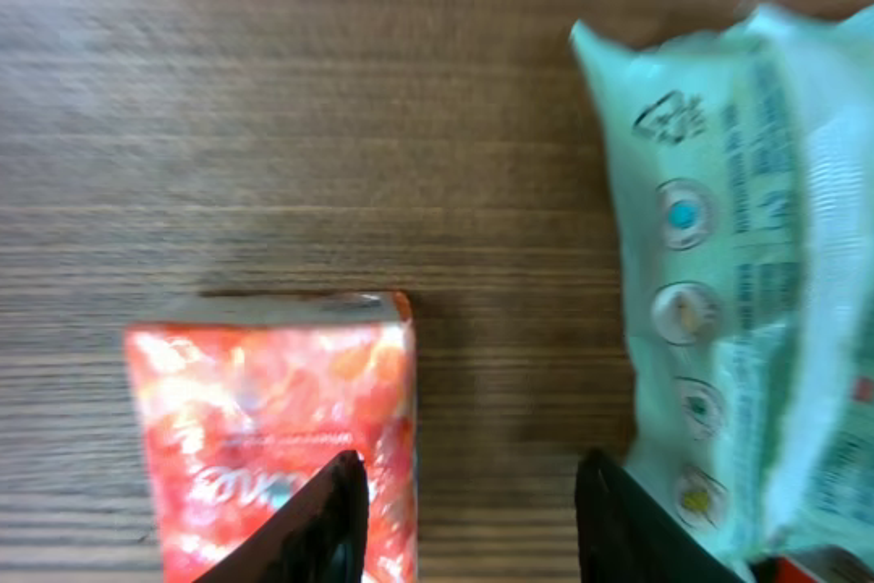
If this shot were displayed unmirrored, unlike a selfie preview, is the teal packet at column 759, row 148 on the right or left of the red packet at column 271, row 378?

Right.

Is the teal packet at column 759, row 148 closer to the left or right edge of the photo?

Right.

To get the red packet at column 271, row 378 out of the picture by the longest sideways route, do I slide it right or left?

Right.

